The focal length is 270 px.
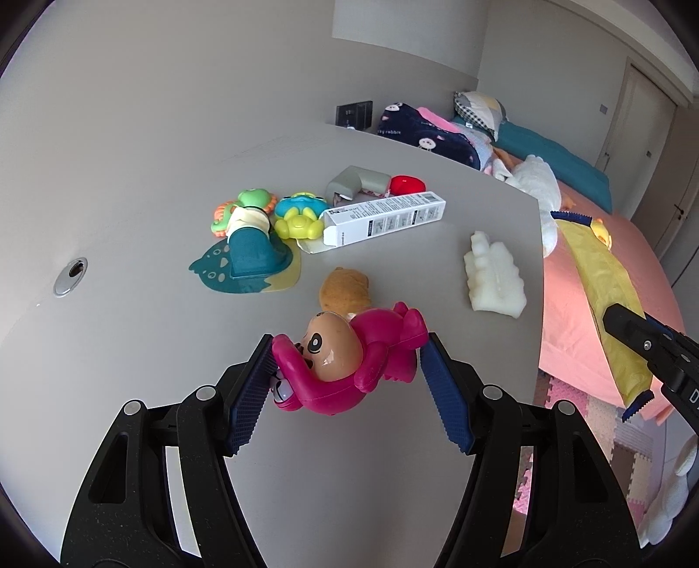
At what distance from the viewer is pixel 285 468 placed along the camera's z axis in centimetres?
12.5

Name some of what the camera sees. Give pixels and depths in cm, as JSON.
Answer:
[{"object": "brown plush", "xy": [345, 286], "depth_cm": 18.8}, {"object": "grey table", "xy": [167, 335], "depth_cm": 17.3}, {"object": "teal bib", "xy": [249, 262], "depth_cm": 21.6}, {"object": "white carton box", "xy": [385, 219], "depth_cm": 26.3}, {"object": "grey corner guard", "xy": [356, 184], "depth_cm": 29.5}]

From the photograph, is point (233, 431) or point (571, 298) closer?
point (233, 431)

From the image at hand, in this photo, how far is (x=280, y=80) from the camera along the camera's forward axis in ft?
1.277

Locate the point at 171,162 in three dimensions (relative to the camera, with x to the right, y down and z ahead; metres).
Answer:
(-0.264, -0.169, 0.306)

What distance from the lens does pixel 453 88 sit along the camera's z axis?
1.357 meters

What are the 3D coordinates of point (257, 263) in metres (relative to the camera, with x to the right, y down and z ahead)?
(-0.079, -0.012, 0.217)

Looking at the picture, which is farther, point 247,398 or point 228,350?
point 228,350

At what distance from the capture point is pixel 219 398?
70 millimetres

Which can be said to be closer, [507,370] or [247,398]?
[247,398]

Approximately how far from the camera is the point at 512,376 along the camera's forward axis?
176 mm

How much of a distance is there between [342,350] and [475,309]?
155 millimetres

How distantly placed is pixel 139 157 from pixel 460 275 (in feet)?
1.396

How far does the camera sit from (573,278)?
27.86 inches

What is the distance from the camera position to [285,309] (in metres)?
0.204

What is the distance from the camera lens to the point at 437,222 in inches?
12.08

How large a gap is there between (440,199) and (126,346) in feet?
1.145

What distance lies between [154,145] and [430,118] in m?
0.708
